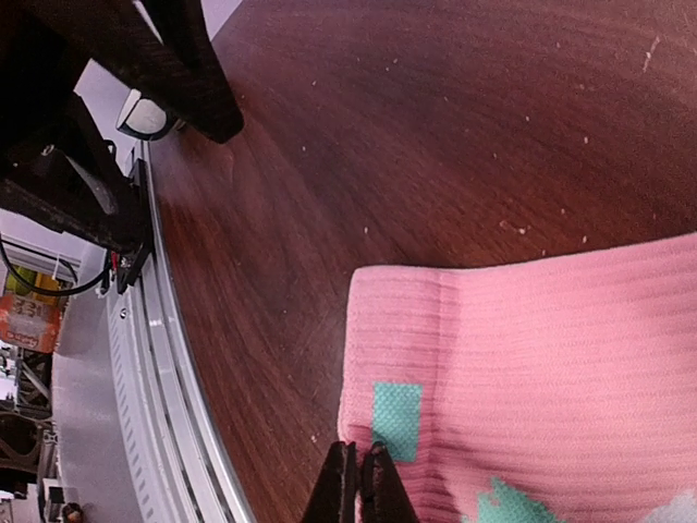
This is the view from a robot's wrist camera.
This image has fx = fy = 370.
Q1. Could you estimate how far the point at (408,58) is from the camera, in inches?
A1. Approx. 6.1 inches.

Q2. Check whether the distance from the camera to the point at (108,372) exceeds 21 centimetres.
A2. Yes.

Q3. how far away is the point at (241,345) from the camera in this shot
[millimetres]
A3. Approx. 171 millimetres.

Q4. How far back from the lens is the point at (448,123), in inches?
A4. Approx. 5.1 inches.

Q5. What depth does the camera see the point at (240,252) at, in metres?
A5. Approx. 0.194 metres.

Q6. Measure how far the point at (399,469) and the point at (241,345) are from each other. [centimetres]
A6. Approx. 10.4 centimetres.

